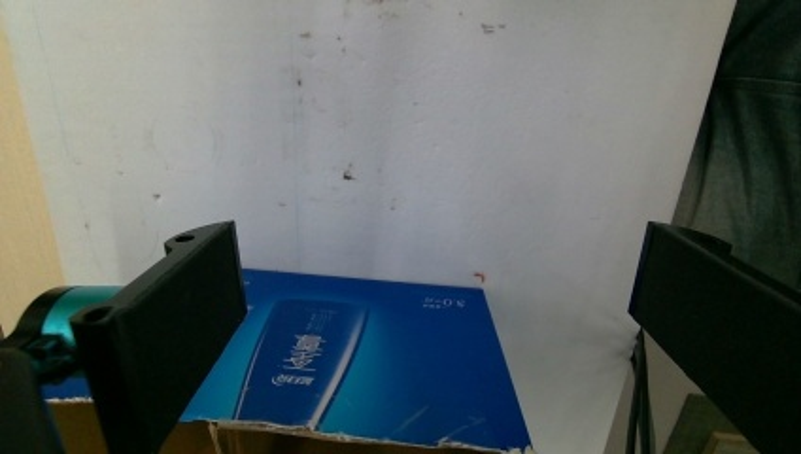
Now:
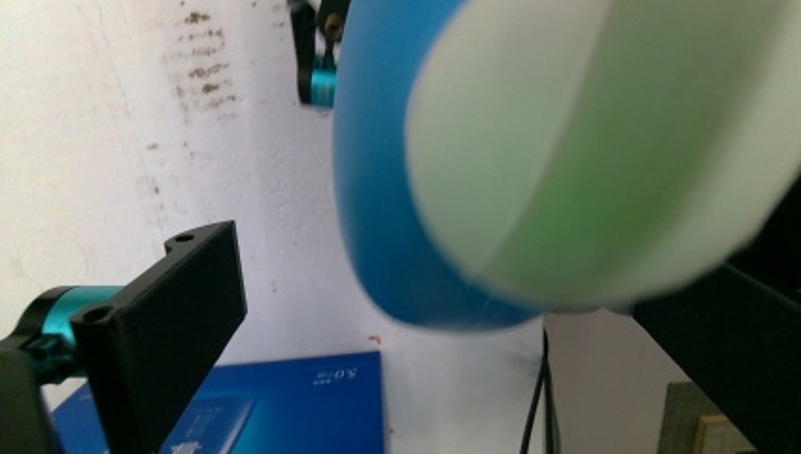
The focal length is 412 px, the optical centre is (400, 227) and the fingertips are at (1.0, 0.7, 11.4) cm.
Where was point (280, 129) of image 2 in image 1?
[440, 39]
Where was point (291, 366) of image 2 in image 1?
[398, 286]
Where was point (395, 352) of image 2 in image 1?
[497, 293]
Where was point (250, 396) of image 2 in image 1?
[362, 305]
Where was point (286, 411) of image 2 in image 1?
[402, 325]
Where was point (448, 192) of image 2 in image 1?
out of view
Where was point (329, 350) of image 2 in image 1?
[434, 279]
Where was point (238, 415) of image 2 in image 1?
[355, 320]
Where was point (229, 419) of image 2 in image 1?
[346, 322]
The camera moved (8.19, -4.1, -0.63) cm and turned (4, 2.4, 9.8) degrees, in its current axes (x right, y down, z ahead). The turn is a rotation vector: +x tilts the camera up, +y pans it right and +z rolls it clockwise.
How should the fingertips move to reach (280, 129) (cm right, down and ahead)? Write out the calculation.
Match in image 1: (440, 39)
Lens distortion: small
Corrected for the turn = (440, 39) rotated by (-4, -2.4, -9.8) degrees = (393, 70)
Shift in x = 393 - 280 = 113 px
Pixels from centre = 393 - 400 = -7 px
Depth = (focal length * move right - pixels from centre * move ahead) / shift = (412 * 8.19 - (-7) * (-0.63)) / 113 = (3374.28 - 4.41) / 113 = 3369.87 / 113 = 29.8 cm
Right of the camera = (x - centre x) * depth / focal length = (280 - 400) * 29.8 / 412 = -8.7 cm
Down from the camera = (y - centre y) * depth / focal length = (129 - 227) * 29.8 / 412 = -7.1 cm
Offset = (right, down, depth) - fingertips = (-8.7, -7.1, 29.8) - (1.0, 0.7, 11.4) = (-9.7, -7.8, 18.4) cm
Would the fingertips close on that exact spot? no
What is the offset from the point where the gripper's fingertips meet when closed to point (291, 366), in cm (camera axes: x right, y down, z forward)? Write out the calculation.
Match in image 1: (398, 286)
Lens distortion: small
Corrected for the turn = (398, 286) rotated by (-4, -2.4, -9.8) degrees = (393, 317)
Shift in x = 393 - 291 = 102 px
Pixels from centre = 393 - 400 = -7 px
Depth = (focal length * move right - pixels from centre * move ahead) / shift = (412 * 8.19 - (-7) * (-0.63)) / 102 = (3374.28 - 4.41) / 102 = 3369.87 / 102 = 33.0 cm
Right of the camera = (x - centre x) * depth / focal length = (291 - 400) * 33.0 / 412 = -8.7 cm
Down from the camera = (y - centre y) * depth / focal length = (366 - 227) * 33.0 / 412 = 11.1 cm
Offset = (right, down, depth) - fingertips = (-8.7, 11.1, 33.0) - (1.0, 0.7, 11.4) = (-9.7, 10.4, 21.6) cm
Would the fingertips close on that exact spot? no
